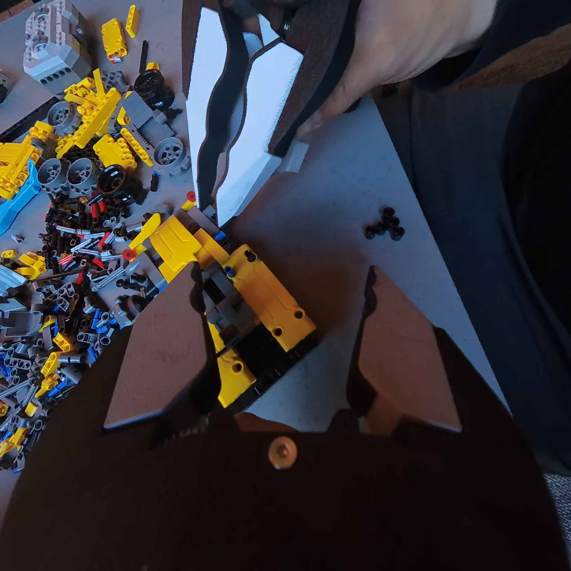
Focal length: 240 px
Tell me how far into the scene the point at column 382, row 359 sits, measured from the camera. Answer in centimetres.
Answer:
7.5 centimetres.
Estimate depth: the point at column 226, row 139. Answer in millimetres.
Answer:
153 millimetres.
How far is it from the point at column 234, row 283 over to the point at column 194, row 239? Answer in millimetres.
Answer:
39 millimetres.
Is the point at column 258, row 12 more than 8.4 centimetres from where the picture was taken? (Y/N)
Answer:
Y.
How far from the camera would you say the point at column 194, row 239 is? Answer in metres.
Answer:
0.155 metres.
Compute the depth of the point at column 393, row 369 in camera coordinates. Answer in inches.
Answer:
2.8 inches.
